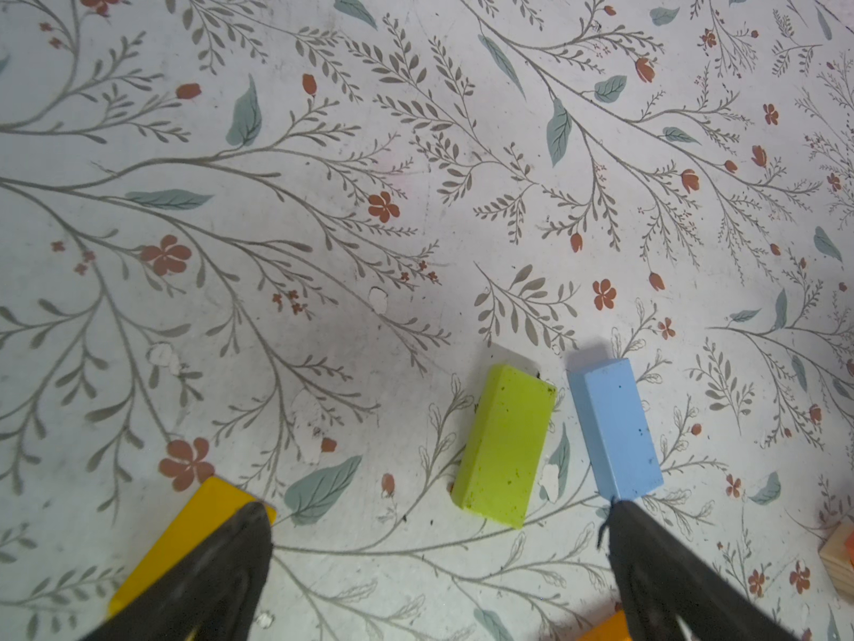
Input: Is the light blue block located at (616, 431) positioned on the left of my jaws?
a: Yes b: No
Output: b
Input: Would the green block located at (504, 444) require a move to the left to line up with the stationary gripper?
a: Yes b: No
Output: a
